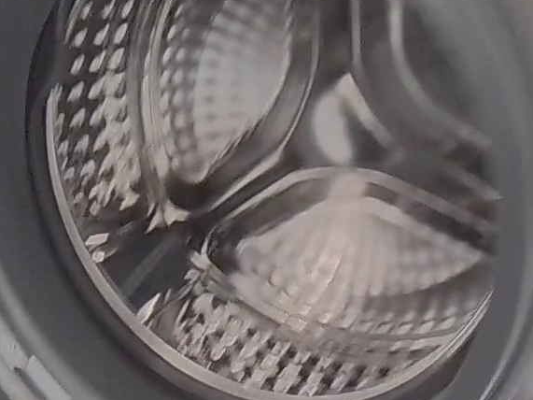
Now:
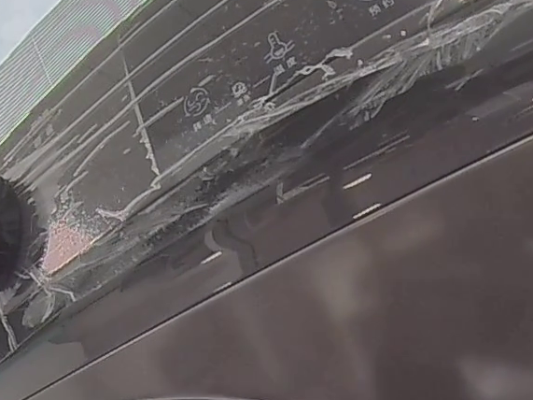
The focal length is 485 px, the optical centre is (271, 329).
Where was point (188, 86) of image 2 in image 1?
out of view
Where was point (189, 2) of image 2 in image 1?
out of view
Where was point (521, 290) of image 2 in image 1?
out of view
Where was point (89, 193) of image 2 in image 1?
out of view
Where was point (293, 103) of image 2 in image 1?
out of view
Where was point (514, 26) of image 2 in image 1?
out of view
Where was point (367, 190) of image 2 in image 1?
out of view
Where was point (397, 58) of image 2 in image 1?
out of view
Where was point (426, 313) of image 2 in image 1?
out of view
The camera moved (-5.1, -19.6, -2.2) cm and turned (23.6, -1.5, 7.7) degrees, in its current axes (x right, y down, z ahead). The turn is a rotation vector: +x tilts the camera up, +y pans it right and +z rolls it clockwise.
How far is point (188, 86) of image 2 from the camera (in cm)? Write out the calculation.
Same point in image 1: out of view, so can't triangulate
Estimated depth: about 15.8 cm
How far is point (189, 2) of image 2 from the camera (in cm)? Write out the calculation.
Same point in image 1: out of view, so can't triangulate
Estimated depth: about 15.7 cm
